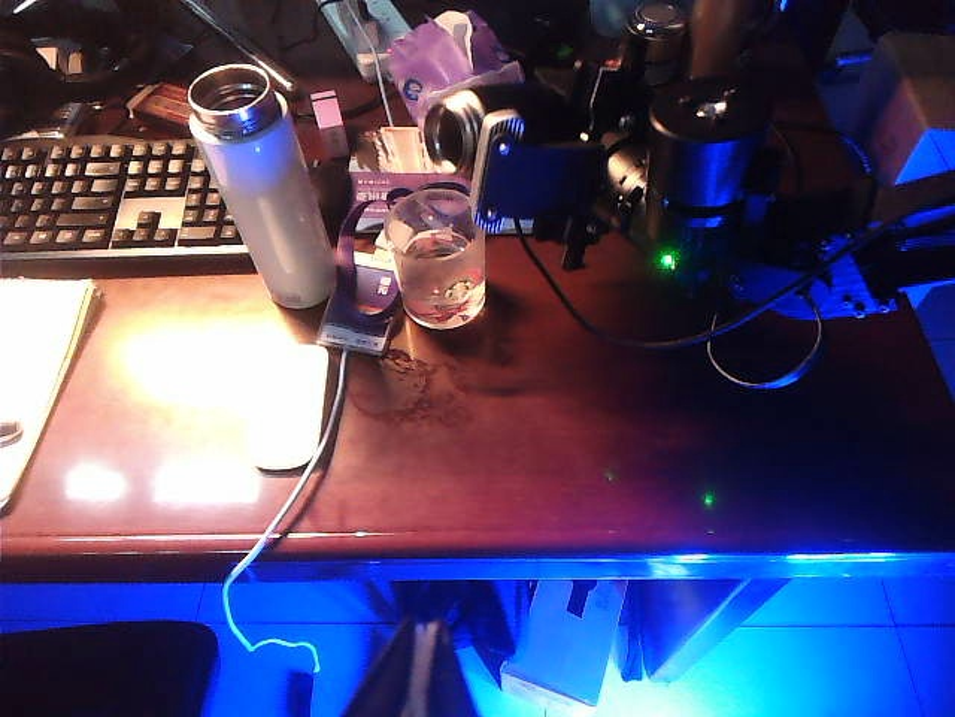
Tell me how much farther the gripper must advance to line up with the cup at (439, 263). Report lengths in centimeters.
41.7

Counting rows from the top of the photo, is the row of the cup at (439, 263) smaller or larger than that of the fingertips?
smaller

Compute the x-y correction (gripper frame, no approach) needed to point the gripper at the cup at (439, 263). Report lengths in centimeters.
3.3 left / 10.4 down

